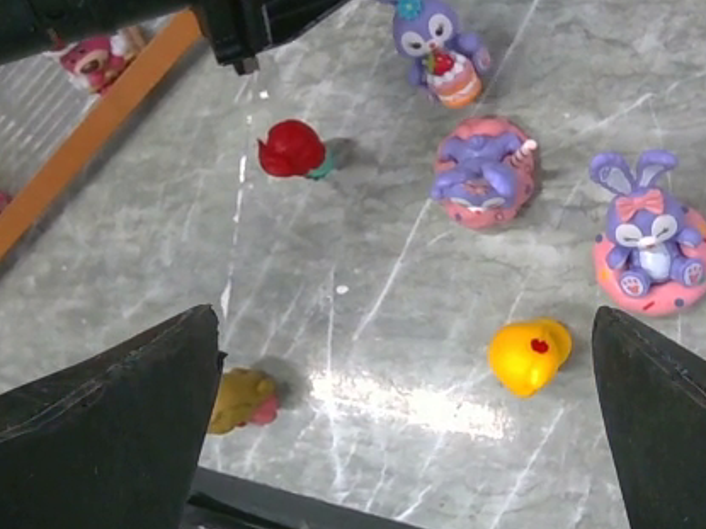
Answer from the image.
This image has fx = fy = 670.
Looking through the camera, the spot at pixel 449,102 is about thirty-eight centimetres away.
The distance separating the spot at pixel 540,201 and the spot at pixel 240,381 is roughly twenty-one centimetres.
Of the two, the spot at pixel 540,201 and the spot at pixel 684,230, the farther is the spot at pixel 540,201.
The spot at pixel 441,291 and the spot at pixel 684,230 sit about fourteen centimetres from each other.
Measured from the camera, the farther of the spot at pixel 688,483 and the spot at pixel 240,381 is the spot at pixel 240,381.
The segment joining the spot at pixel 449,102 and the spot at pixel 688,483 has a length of thirty-two centimetres.
